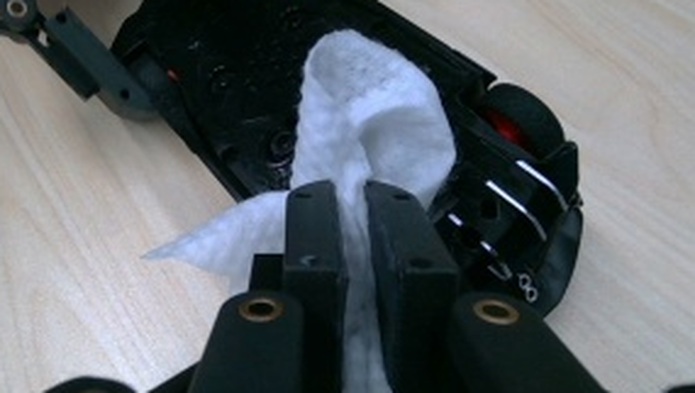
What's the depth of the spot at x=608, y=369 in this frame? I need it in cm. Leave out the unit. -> 13.3
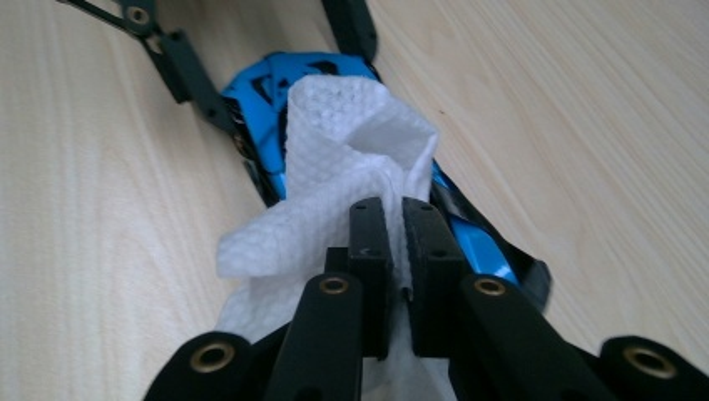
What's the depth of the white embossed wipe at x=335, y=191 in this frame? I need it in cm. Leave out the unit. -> 9.1
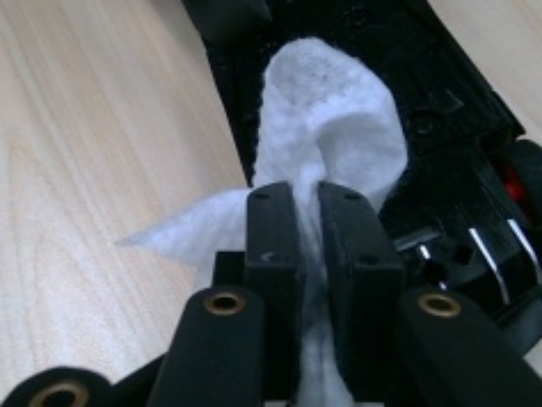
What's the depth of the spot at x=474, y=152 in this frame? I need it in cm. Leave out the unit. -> 9.9
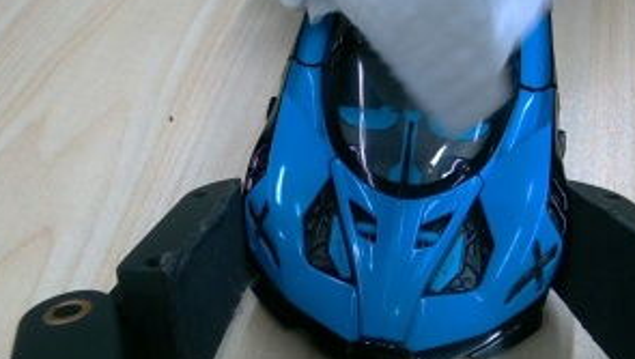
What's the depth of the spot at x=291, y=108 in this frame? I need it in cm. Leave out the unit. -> 9.5
